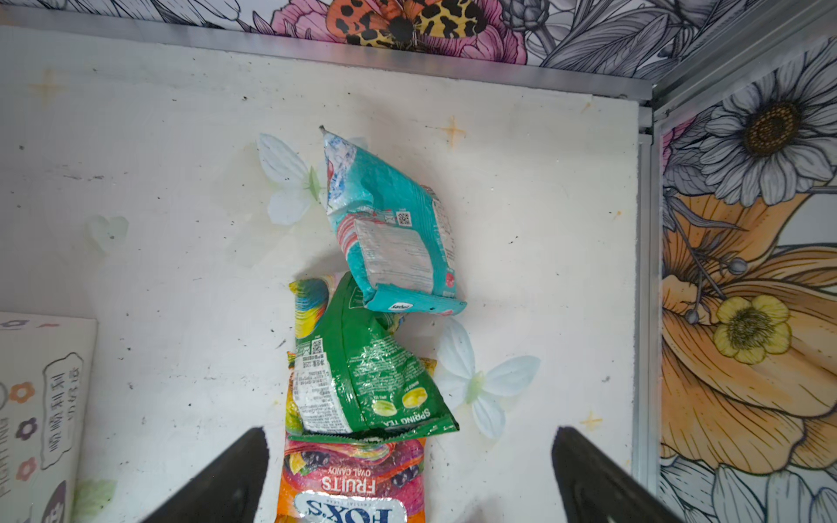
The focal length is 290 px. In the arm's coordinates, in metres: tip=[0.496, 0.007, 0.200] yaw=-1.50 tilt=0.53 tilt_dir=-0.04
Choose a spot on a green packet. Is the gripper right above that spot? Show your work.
Green packet: at (367, 395)
Spot straight below the gripper: (397, 367)
Offset right in the image ≈ -0.020 m
Offset up in the image ≈ -0.019 m
Image right, in the arm's axes = (cos(yaw), sin(yaw)) = (cos(-1.50), sin(-1.50)) = (0.071, -0.997)
Image up, in the arm's axes = (-sin(yaw), cos(yaw)) = (0.997, 0.071)
Move = offset right · image right + offset up · image up = -0.020 · (0.071, -0.997) + (-0.019) · (0.997, 0.071) = (-0.020, 0.019) m
Goal = tip + move = (0.496, 0.007) + (-0.020, 0.019) = (0.476, 0.026) m
Length of the move = √((-0.020)² + 0.019²) = 0.028 m
Lined up (within 0.02 m)? 0.028 ≥ 0.02, so no
